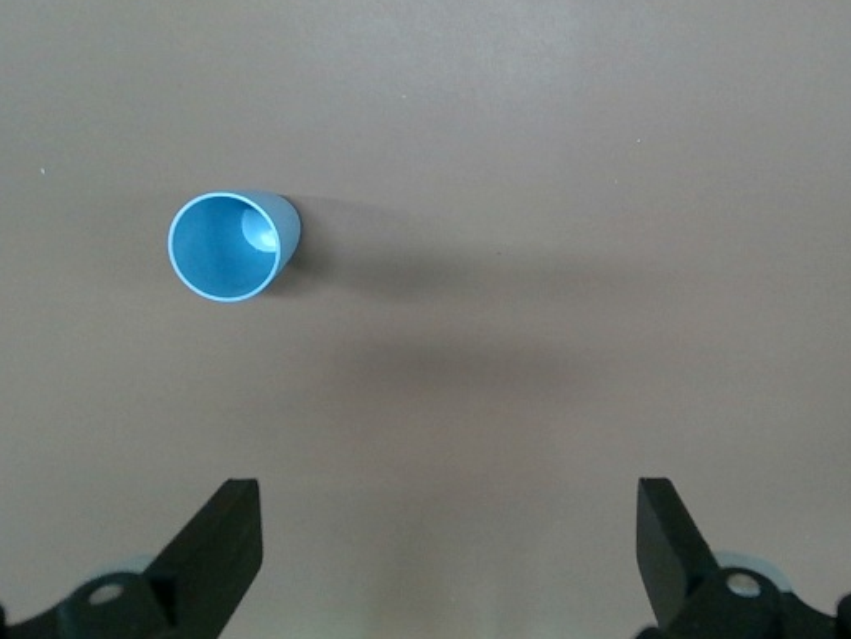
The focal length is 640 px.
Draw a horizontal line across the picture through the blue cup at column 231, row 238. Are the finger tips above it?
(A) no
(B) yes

(A) no

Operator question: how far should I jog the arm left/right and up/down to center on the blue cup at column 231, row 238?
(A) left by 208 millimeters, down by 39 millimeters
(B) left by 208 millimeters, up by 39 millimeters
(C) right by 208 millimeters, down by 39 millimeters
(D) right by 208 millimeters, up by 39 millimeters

(B) left by 208 millimeters, up by 39 millimeters

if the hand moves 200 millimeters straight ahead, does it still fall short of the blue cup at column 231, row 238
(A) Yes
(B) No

(A) Yes

